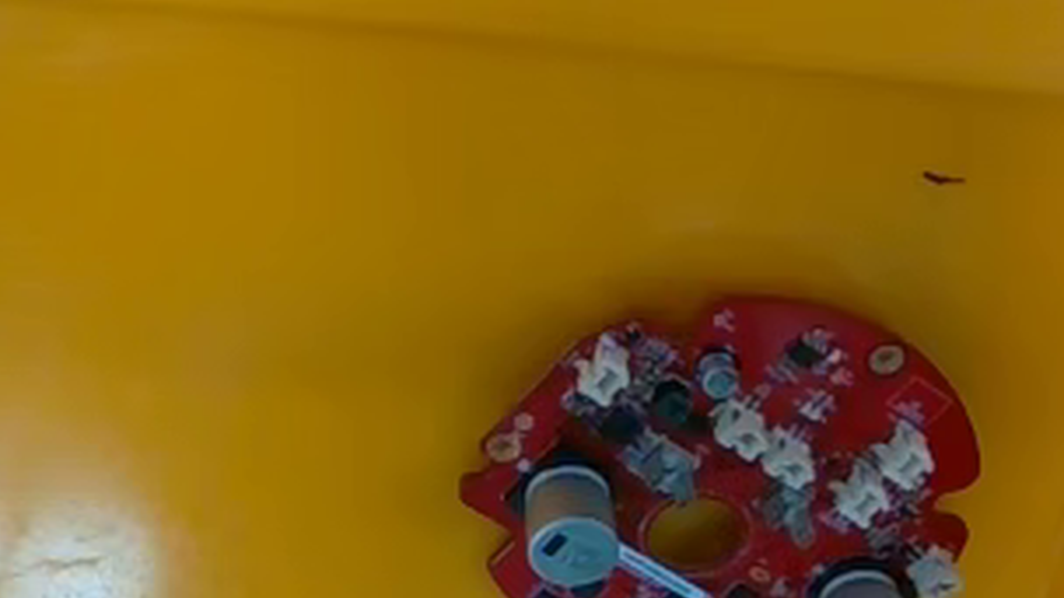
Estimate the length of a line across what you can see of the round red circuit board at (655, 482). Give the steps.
True span ≈ 8.7 cm
Edge pixels: (471, 473), (939, 498)
Span in pixels = √((939 − 471)² + (498 − 473)²) = 469 px
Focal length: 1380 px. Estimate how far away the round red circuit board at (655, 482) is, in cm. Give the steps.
Depth = focal length × true span / span in pixels = 1380 × 8.7 / 469 = 25.6 cm
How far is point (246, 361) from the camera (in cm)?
24.8
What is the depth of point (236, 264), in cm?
24.1
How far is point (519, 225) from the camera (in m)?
0.242
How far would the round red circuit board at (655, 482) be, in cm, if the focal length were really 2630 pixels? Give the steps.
Depth = focal length × true span / span in pixels = 2630 × 8.7 / 469 = 48.8 cm
